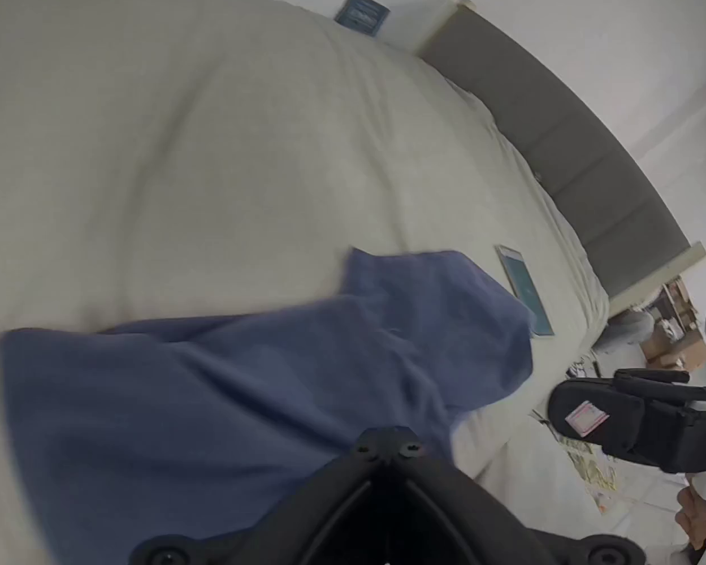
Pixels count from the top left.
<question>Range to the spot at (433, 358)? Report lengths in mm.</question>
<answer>About 235 millimeters</answer>
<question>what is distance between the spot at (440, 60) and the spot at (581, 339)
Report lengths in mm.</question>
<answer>About 1048 millimeters</answer>
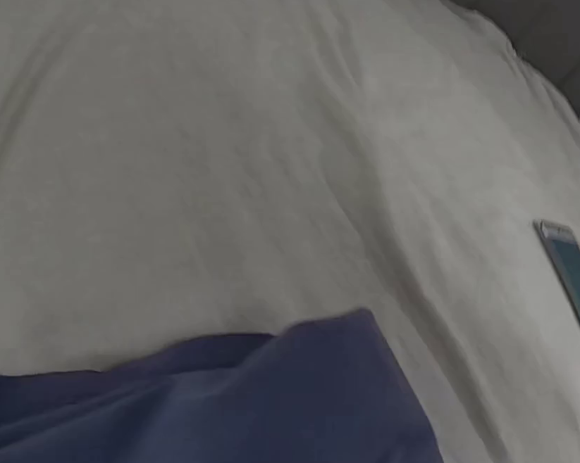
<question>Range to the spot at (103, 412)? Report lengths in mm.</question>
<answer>About 137 millimeters</answer>
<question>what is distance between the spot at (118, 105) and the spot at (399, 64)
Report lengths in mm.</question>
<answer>About 349 millimeters</answer>
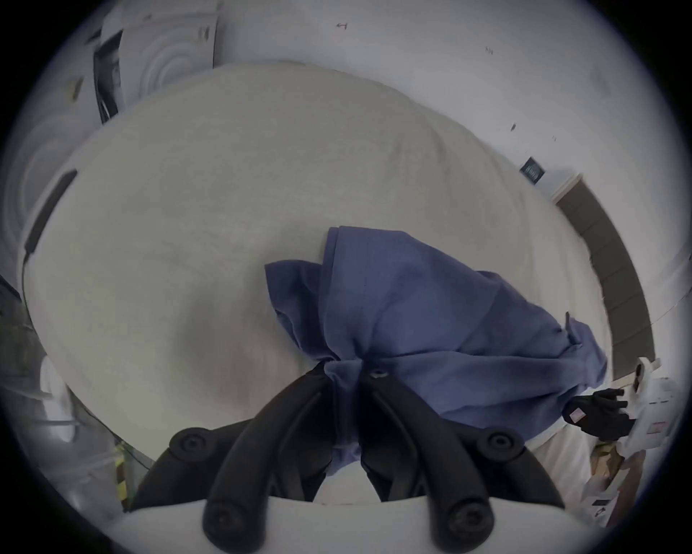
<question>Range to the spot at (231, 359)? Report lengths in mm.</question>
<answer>About 102 millimeters</answer>
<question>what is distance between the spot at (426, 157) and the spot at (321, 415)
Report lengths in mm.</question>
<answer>About 342 millimeters</answer>
